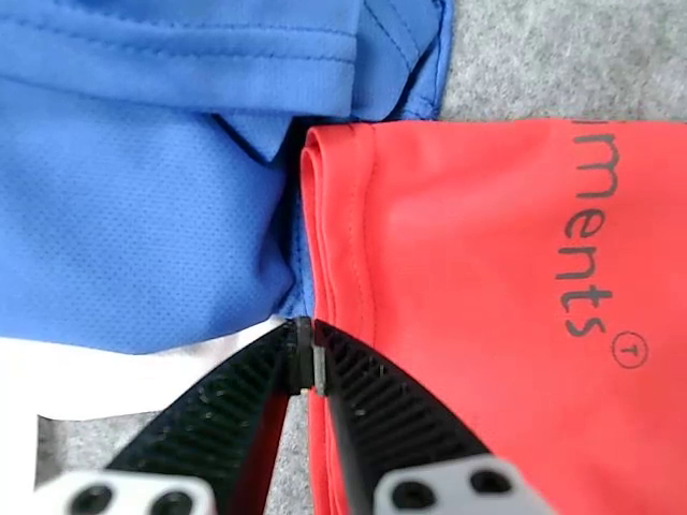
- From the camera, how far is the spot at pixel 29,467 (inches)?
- Estimated at 6.7 inches.
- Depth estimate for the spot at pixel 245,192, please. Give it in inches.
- Approximately 4.6 inches.
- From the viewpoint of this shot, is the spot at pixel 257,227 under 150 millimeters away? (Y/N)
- Y.
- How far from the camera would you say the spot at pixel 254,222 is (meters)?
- I'd estimate 0.119 meters.
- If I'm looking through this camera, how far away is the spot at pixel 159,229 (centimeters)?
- It's roughly 11.5 centimeters from the lens.
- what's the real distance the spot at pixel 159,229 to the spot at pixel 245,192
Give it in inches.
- approx 0.9 inches
